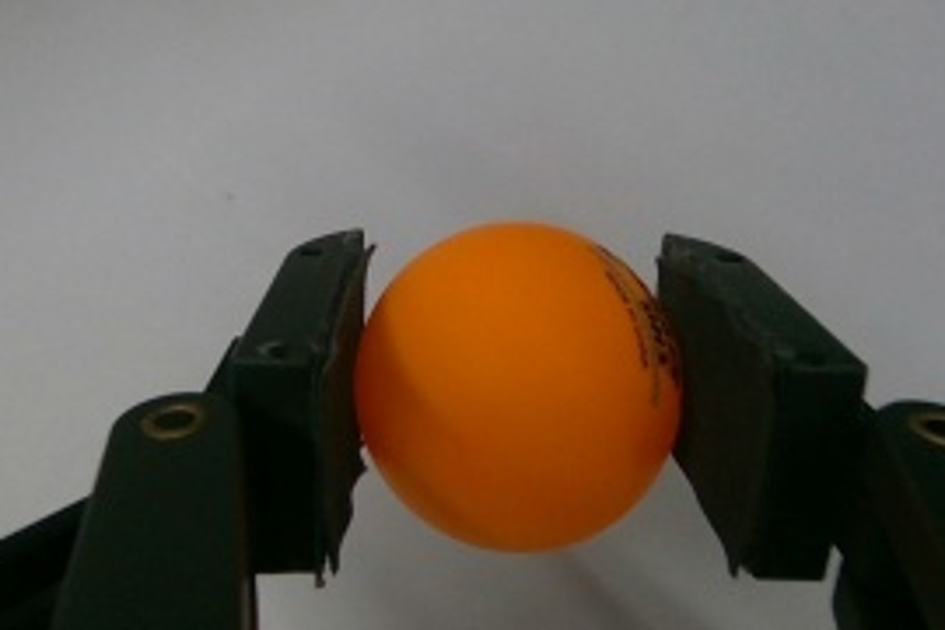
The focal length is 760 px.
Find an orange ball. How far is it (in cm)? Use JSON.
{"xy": [516, 365], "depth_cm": 7.0}
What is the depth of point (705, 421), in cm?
7.8
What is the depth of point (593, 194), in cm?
17.9
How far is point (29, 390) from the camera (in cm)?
15.9
